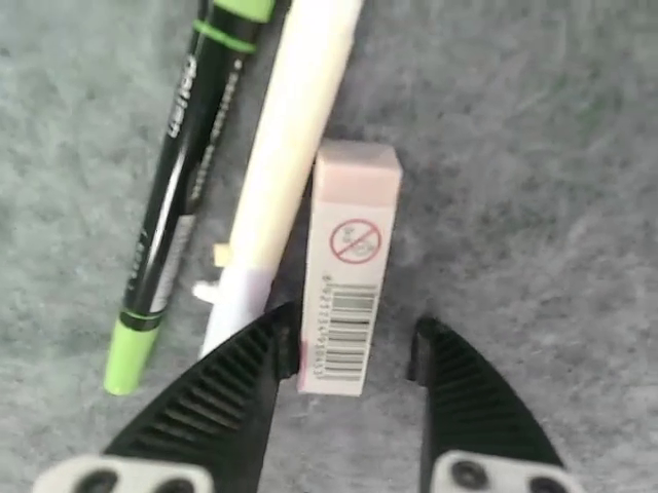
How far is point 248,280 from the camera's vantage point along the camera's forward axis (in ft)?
0.345

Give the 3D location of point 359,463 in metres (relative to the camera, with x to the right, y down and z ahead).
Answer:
(0.006, 0.070, 0.150)

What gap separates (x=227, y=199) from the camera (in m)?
0.107

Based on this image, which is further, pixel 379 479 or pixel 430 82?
pixel 379 479

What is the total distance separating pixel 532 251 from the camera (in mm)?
109

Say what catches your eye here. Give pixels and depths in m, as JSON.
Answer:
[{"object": "green-and-black pen", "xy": [181, 205], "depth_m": 0.098}, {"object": "eraser", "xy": [348, 266], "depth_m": 0.092}, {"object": "white pen", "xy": [279, 155], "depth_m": 0.091}]

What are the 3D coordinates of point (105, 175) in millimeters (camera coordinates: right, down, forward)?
(-54, -17, 107)

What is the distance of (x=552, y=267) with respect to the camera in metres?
0.110

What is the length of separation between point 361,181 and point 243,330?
48mm

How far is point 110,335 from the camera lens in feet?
0.428

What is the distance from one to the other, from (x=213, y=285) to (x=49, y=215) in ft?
0.143

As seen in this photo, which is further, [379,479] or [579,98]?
[379,479]

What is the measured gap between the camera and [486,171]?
0.100 meters

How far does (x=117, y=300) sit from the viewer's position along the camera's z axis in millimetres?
124

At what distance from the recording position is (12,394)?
14.5cm

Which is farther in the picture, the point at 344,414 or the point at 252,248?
the point at 344,414

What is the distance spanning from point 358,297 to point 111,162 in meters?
0.063

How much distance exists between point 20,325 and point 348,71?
11.5 cm
